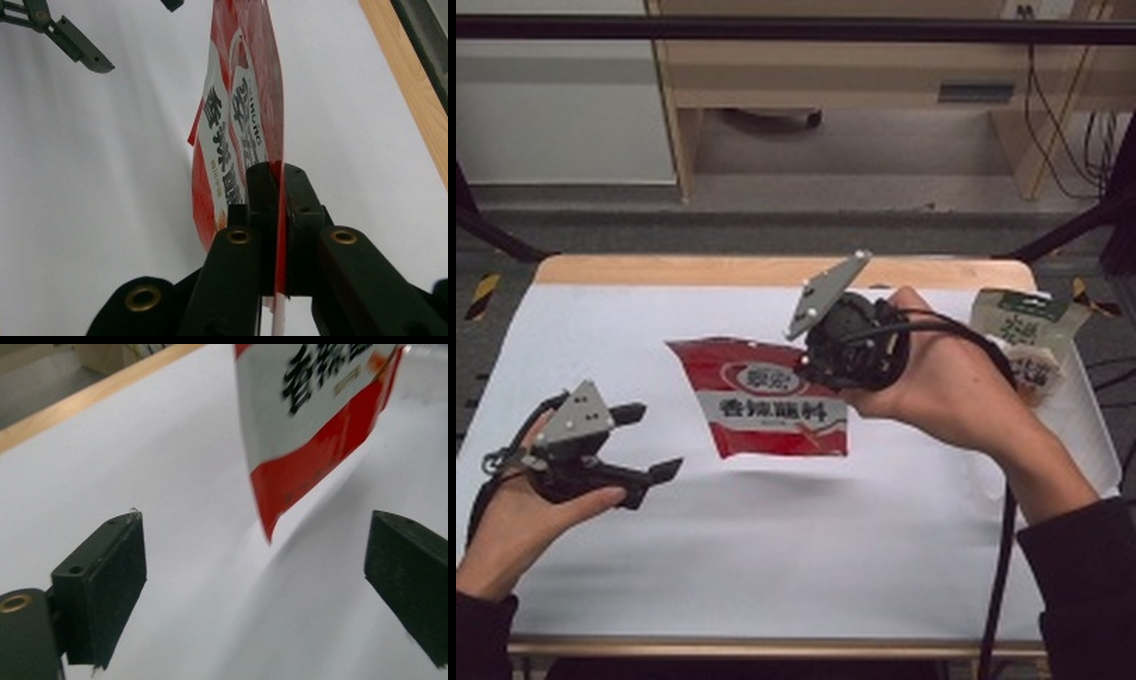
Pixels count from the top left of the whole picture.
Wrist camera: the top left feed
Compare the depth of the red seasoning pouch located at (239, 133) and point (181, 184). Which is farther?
Point (181, 184).
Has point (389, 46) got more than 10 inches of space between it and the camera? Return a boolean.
True
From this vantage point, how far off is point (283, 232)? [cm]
8.0 centimetres.
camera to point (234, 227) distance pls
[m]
0.077 metres.
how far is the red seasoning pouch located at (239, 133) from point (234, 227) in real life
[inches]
2.9 inches.
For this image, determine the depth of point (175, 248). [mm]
294 millimetres.
